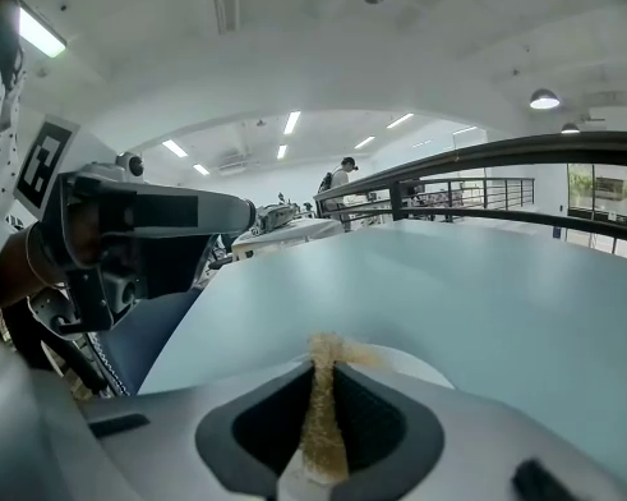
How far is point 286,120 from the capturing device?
374.9 cm

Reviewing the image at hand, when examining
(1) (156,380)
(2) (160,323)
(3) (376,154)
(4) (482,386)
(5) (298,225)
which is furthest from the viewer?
(3) (376,154)

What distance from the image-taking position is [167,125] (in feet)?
5.803

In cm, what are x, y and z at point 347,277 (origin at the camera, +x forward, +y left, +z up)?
(34.5, -6.3, -5.0)

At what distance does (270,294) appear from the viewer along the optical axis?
345 millimetres

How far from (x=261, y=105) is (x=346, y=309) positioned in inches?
101.33

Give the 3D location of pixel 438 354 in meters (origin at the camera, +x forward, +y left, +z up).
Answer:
(0.137, -0.111, -0.091)

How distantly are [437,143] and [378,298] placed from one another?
227.90 inches

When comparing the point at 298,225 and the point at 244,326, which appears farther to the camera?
the point at 298,225

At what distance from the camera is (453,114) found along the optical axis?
257.1 cm

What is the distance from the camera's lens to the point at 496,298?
180mm

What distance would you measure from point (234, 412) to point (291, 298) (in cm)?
26.0

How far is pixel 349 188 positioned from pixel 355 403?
1602 mm

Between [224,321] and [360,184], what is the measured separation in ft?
4.236

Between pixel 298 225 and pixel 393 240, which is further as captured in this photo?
pixel 298 225

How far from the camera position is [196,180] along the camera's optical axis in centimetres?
458.4

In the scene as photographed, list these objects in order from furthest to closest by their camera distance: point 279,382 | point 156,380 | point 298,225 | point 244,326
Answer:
point 298,225, point 244,326, point 156,380, point 279,382

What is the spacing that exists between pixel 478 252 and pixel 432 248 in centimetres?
10.2

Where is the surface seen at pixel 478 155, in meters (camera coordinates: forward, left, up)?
(0.480, -0.527, 0.324)

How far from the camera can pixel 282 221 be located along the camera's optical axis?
174.4 centimetres

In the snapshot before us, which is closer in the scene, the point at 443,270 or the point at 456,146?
the point at 443,270

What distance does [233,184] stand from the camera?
15.879 feet

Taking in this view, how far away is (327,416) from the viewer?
0.270ft
